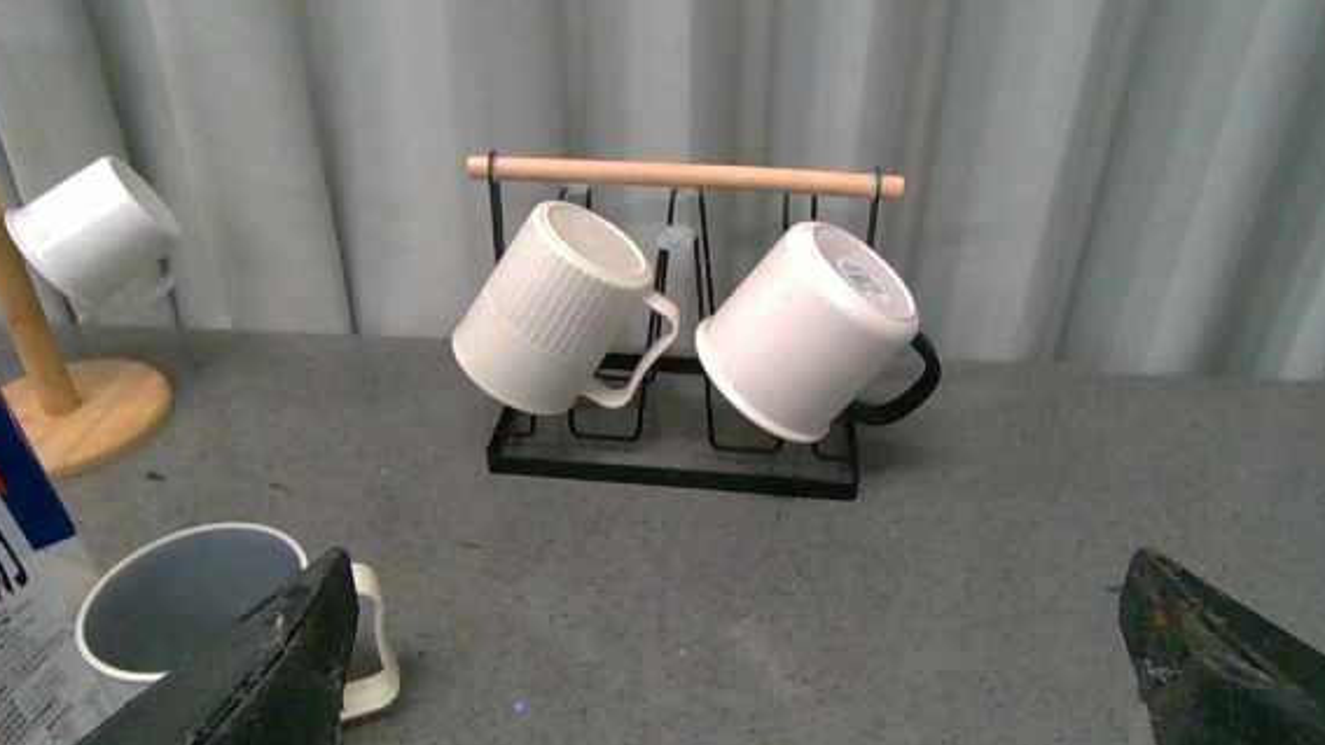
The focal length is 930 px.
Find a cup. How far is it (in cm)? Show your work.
Location: (573, 276)
Edges: (514, 408), (627, 239)
Size in pixels = √((627 - 514)² + (408 - 239)²) = 203 px
Actual size ≈ 11.4 cm
Distance = focal length × actual size / size in pixels = 930 × 11.4 / 203 = 52.2 cm
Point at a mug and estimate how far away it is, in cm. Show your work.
Location: (821, 316)
Edges: (756, 423), (894, 274)
Size in pixels = √((894 - 756)² + (423 - 274)²) = 203 px
Actual size ≈ 10.8 cm
Distance = focal length × actual size / size in pixels = 930 × 10.8 / 203 = 49.5 cm
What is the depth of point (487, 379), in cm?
51.6
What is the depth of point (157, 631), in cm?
37.4
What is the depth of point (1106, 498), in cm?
55.2
